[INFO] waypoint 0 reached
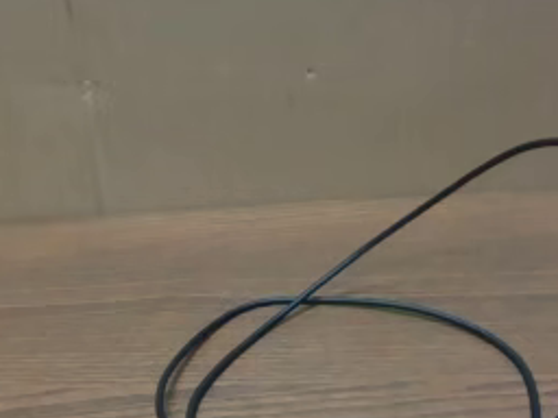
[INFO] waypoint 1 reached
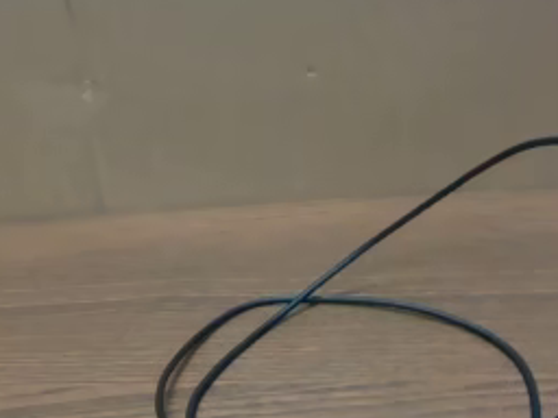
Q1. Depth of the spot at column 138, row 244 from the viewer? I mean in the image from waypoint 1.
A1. 584 mm

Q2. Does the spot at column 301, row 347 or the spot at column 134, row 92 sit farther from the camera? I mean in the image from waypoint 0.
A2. The spot at column 134, row 92

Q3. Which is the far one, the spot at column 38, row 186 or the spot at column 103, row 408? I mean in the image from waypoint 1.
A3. The spot at column 38, row 186

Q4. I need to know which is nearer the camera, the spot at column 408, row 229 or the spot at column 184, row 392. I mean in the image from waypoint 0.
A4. The spot at column 184, row 392

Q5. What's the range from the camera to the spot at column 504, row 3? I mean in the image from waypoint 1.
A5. 580 mm

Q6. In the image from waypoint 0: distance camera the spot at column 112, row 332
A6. 465 mm

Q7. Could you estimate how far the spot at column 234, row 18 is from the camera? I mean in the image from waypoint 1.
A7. 584 mm

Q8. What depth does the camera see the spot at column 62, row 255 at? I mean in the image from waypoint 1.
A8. 575 mm

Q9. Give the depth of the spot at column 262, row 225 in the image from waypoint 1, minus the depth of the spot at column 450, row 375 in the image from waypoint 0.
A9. 193 mm

